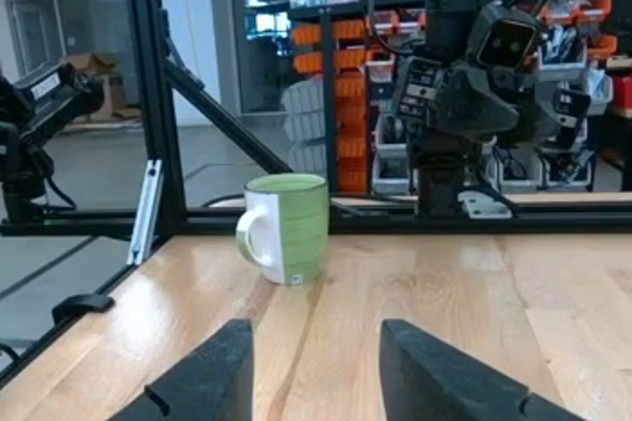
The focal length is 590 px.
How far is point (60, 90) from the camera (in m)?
0.854
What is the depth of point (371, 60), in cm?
250.2
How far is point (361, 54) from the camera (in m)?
2.457
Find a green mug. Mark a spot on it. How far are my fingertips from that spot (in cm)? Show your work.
Where the fingertips would meet: at (315, 343), depth ≈ 10.9 cm
Green mug: at (281, 231), depth ≈ 57.9 cm
Ahead = object depth − fingertip depth = 57.9 − 10.9 = 47.0 cm
Right of the fingertips ≈ 1.2 cm
Down from the fingertips ≈ -3.1 cm
Straight-line distance = √(ahead² + right² + down²) = √(47.0² + 1.2² + (-3.1)²) = 47.1 cm
